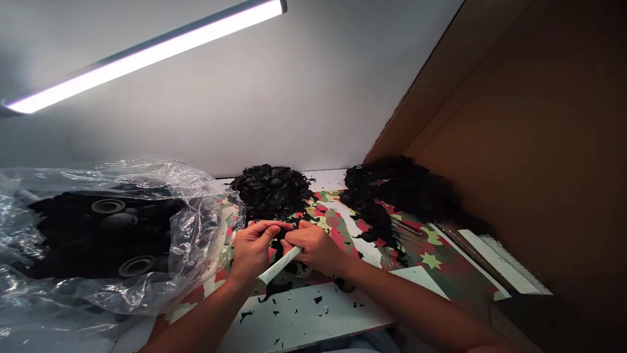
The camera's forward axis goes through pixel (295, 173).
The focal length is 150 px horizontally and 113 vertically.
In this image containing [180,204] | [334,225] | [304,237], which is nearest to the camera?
[304,237]

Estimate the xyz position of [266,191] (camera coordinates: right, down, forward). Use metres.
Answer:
(-0.084, 0.069, 0.445)

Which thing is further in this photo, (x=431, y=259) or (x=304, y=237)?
(x=431, y=259)

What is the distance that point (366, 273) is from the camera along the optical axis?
247 millimetres

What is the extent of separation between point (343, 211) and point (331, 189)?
10.7cm

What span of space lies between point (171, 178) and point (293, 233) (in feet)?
0.957

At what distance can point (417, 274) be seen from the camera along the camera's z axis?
1.029ft

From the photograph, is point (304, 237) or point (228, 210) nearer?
point (304, 237)

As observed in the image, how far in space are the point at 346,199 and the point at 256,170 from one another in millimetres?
302

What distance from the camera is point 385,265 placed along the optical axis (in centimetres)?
32.4

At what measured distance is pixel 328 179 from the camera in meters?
0.558

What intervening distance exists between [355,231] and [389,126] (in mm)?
419

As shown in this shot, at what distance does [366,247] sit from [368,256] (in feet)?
0.070

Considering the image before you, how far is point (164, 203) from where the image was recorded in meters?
0.300

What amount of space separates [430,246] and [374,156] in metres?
0.374

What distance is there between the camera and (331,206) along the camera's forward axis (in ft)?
1.489

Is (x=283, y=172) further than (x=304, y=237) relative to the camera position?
Yes

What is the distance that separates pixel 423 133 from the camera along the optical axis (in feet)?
1.580

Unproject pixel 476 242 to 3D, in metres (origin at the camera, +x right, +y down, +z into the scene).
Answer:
(0.426, 0.217, 0.359)

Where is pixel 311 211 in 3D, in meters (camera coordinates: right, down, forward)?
(0.048, 0.144, 0.437)

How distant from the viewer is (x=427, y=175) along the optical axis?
1.516 feet

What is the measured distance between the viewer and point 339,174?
580 millimetres

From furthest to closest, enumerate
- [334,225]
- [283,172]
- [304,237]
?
1. [283,172]
2. [334,225]
3. [304,237]
